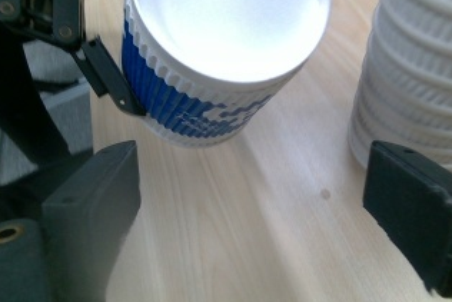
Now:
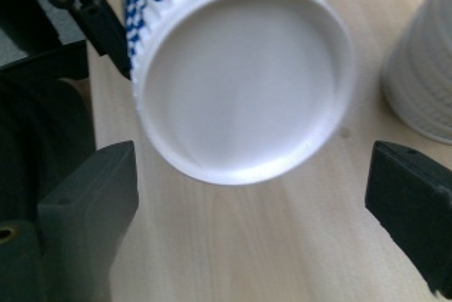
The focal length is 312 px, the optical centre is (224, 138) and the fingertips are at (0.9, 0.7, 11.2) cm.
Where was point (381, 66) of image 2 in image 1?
[346, 132]
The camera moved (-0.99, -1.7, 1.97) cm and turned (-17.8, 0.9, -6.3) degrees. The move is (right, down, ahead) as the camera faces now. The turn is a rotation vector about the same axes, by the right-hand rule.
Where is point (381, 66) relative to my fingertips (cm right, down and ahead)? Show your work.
Match in image 1: (346, 132)
Lens distortion: small
With the camera's turn undone = (346, 132) rotated by (17.8, -0.9, 6.3) degrees = (352, 46)
Disparity in x = 352 - 381 = -29 px
Pixels from centre = 352 - 224 = 128 px
Depth = (focal length × move right - pixels from centre × move ahead) / disparity = (312 × (-0.99) - 128 × 1.97) / (-29) = (-308.88 - 252.16) / (-29) = -561.04 / (-29) = 19.3 cm
Right of the camera = (x - centre x) × depth / focal length = (381 - 224) × 19.3 / 312 = 9.7 cm
Down from the camera = (y - centre y) × depth / focal length = (66 - 138) × 19.3 / 312 = -4.5 cm
From the fingertips = (right, down, depth) - fingertips = (9.7, -4.5, 19.3) - (0.9, 0.7, 11.2) = (8.8, -5.2, 8.1) cm
Between the fingers? no
